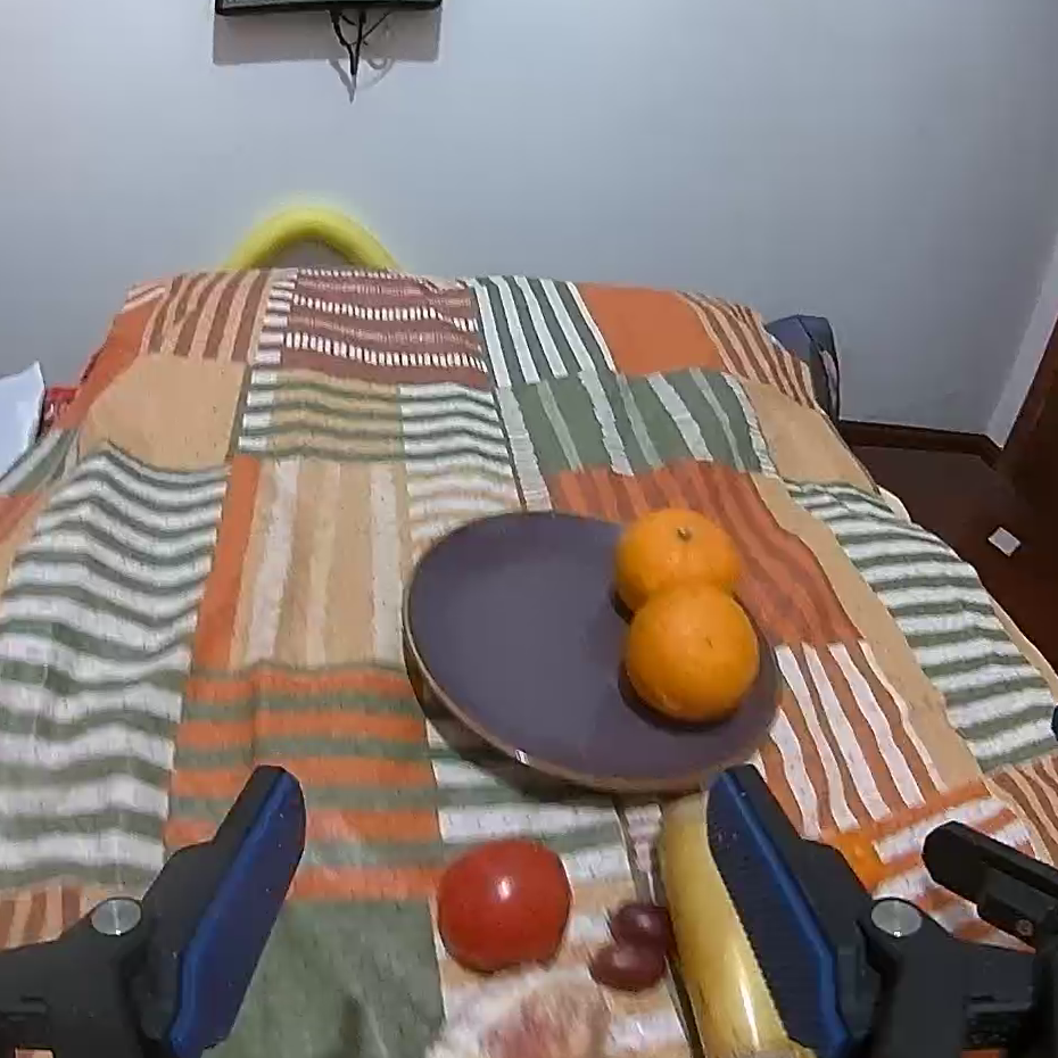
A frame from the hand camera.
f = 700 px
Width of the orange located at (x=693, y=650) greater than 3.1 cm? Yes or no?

yes

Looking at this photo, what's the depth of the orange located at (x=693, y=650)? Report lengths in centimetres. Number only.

30.0

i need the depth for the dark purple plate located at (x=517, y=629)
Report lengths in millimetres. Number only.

349

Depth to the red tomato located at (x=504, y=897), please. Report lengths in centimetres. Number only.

21.7

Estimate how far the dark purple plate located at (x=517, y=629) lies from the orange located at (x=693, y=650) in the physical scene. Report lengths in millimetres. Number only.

92

